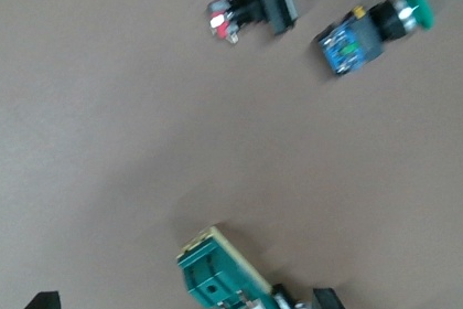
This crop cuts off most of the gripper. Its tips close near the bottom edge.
Prompt: How far must the jaws travel forward to reach the level of the switch at (223,280) in cm? Round it.
Response: 20

Prompt: Must the end effector translate rightward to align with the switch at (223,280)? True or false?
Response: True.

